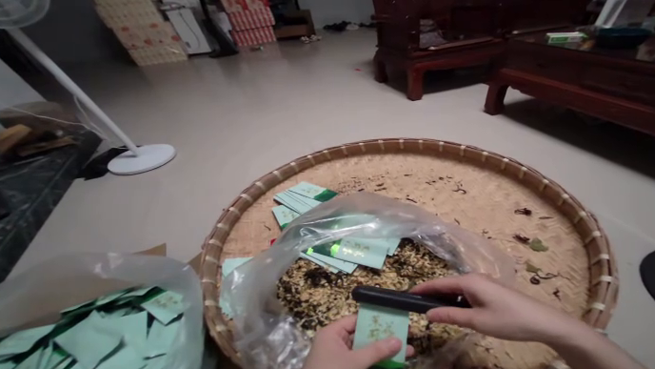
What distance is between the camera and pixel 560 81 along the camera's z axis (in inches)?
49.53

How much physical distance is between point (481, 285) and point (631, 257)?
1.072 m

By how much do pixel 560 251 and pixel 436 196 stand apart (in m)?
0.253

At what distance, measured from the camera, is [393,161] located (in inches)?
30.29

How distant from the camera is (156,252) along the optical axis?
30.33 inches

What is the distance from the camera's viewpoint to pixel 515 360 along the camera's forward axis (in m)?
0.367

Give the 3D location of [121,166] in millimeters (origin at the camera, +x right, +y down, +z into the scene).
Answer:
(-1166, -141, 1841)

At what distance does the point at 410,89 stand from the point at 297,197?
165.6 cm

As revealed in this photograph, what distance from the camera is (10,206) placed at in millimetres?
1526

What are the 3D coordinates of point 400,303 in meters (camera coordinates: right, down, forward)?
(0.081, 0.170, 0.323)

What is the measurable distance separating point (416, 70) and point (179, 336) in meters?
2.024

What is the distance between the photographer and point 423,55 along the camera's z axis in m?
1.746

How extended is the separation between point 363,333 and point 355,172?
0.518 metres

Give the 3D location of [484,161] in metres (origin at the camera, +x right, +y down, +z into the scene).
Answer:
(0.366, -0.071, 0.650)

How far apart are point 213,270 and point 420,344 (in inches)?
14.44

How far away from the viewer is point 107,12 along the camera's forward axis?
3626 mm

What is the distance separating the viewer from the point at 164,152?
1.889 meters

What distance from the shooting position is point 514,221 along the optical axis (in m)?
0.546
